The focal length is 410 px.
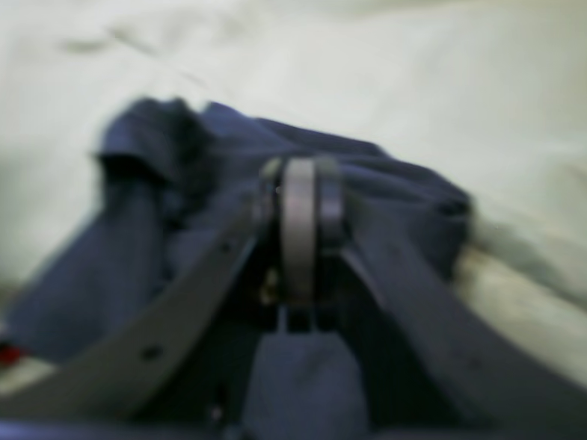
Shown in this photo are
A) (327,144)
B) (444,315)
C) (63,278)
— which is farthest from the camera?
(327,144)

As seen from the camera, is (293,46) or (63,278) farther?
(293,46)

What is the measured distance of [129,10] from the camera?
1.078ft

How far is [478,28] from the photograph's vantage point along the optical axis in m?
0.284

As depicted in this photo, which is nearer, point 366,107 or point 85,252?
point 85,252

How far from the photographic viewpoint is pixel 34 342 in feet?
0.639

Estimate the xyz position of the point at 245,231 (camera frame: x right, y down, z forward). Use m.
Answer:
(-0.010, 0.002, 0.088)

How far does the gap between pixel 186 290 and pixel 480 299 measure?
0.623 ft

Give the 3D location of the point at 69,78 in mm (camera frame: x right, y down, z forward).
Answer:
(-161, -102, 297)

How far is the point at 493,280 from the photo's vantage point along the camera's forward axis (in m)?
0.220

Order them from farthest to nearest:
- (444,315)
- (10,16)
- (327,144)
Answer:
(10,16), (327,144), (444,315)

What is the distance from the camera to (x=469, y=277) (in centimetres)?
22.2

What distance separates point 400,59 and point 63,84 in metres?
0.239

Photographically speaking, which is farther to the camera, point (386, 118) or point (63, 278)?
point (386, 118)

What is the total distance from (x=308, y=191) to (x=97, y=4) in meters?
0.333

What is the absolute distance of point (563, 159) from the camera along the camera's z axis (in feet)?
0.792

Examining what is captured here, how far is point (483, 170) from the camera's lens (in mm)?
244

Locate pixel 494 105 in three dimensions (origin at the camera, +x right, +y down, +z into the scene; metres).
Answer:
(0.131, -0.074, 0.260)

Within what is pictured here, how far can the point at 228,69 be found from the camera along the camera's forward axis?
300 mm

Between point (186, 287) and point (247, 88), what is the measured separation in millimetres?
244

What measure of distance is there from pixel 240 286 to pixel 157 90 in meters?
0.257

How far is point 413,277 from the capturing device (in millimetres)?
72

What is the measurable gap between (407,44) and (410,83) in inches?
1.36
